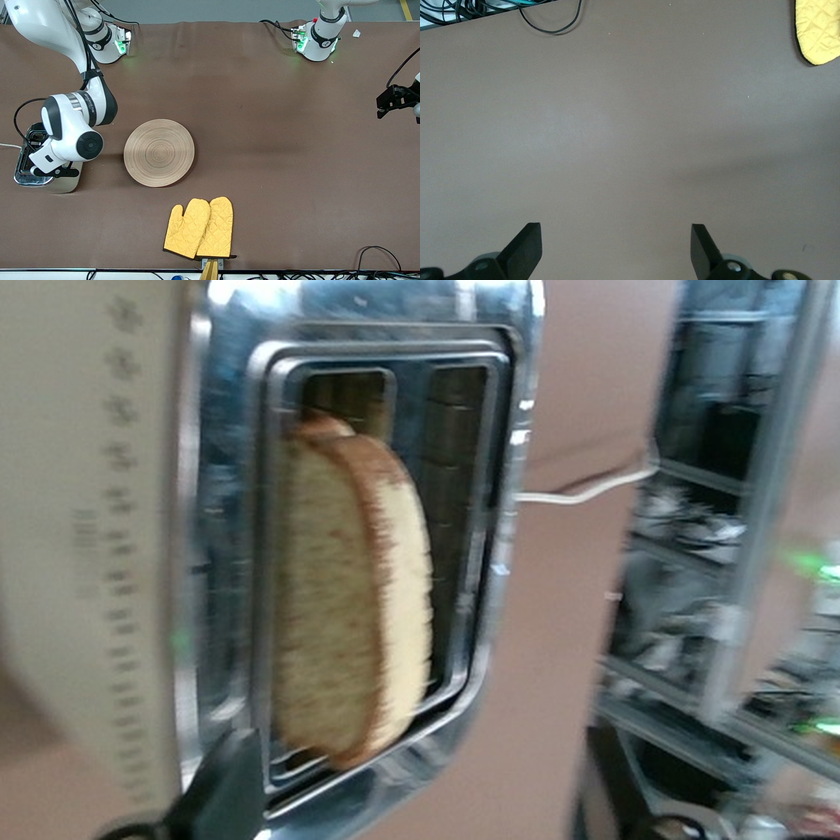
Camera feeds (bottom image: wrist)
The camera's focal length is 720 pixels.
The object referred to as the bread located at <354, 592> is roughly 0.101 metres long.
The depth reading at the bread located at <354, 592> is 0.194 metres.
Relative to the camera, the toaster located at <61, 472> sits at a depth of 0.231 metres.
